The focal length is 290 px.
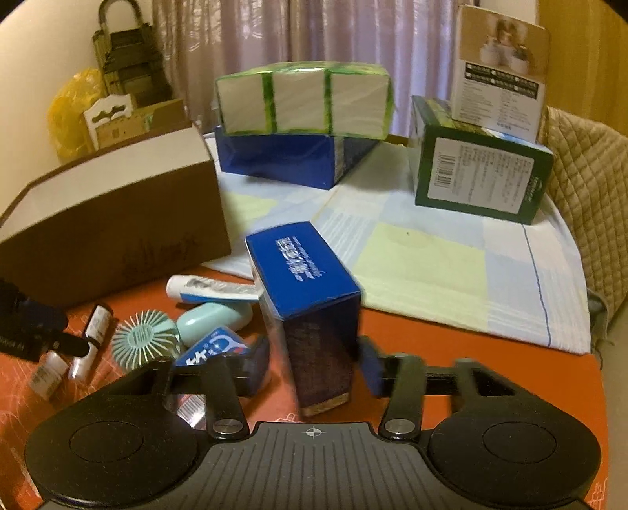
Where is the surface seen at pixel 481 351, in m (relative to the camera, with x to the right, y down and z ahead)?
(0.150, 0.072, 0.227)

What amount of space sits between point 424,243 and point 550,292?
17.7cm

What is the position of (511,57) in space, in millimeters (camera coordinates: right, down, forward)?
(262, -283, 243)

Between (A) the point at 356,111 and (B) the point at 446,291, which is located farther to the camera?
(A) the point at 356,111

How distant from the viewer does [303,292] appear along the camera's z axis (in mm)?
106

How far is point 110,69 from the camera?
110.6 cm

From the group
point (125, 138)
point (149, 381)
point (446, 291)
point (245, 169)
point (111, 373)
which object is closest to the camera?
point (149, 381)

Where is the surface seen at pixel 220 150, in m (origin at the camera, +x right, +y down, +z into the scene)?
(-0.167, -0.217, 0.478)

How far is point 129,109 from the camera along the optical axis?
1195 mm

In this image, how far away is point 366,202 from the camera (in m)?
0.41

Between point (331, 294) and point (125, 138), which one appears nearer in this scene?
point (331, 294)

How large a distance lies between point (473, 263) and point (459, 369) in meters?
0.27

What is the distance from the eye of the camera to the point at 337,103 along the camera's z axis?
0.35m

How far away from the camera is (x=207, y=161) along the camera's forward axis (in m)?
0.25

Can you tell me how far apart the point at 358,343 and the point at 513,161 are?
36.9cm

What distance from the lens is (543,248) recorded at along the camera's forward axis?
327mm

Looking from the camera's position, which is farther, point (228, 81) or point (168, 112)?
point (168, 112)

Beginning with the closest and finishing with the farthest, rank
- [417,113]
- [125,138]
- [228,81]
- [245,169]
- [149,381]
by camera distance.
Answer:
[149,381]
[228,81]
[417,113]
[245,169]
[125,138]

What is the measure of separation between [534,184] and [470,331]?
26.6 centimetres

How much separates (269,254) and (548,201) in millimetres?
515

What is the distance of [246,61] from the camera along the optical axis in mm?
1293

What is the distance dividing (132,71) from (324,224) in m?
1.90

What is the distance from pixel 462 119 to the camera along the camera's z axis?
1.116 feet
